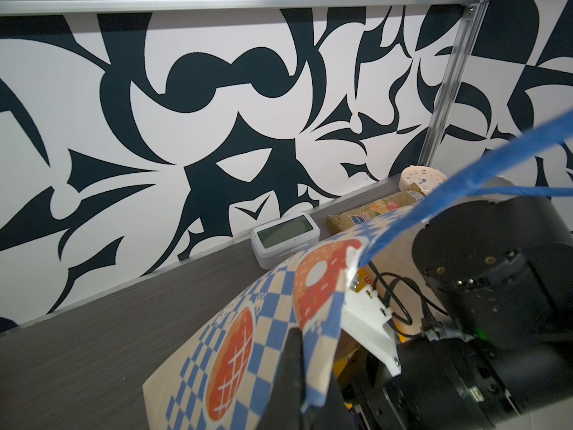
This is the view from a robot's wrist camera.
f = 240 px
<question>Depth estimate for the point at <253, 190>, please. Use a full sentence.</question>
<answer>In this image, the depth of the point at <253, 190> is roughly 552 millimeters.</answer>
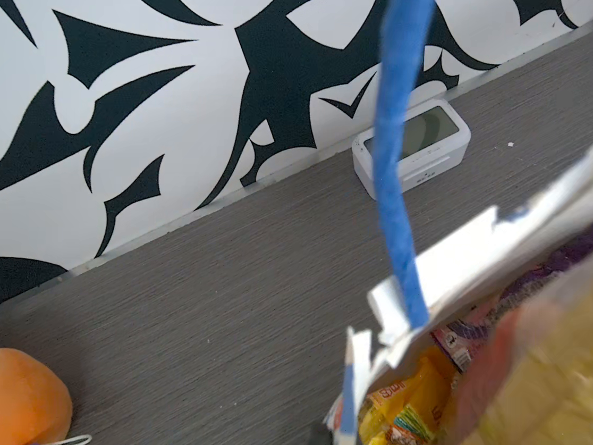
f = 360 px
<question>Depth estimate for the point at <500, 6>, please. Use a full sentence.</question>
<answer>In this image, the depth of the point at <500, 6> is roughly 490 millimeters.</answer>
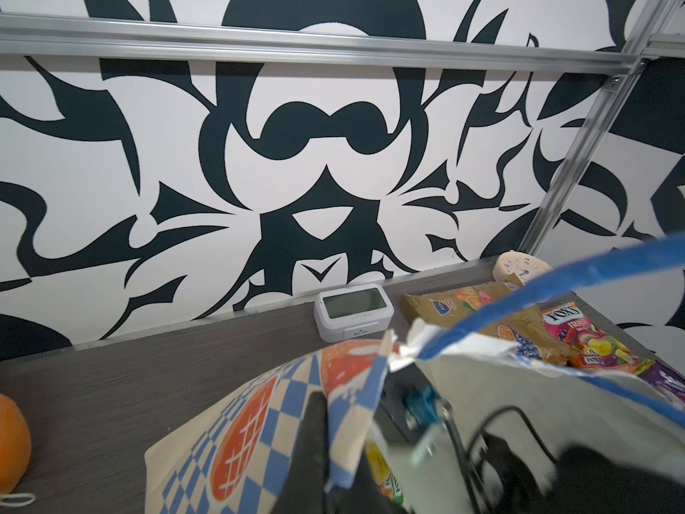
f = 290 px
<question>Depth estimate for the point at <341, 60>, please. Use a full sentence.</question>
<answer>In this image, the depth of the point at <341, 60> is roughly 380 millimeters.</answer>
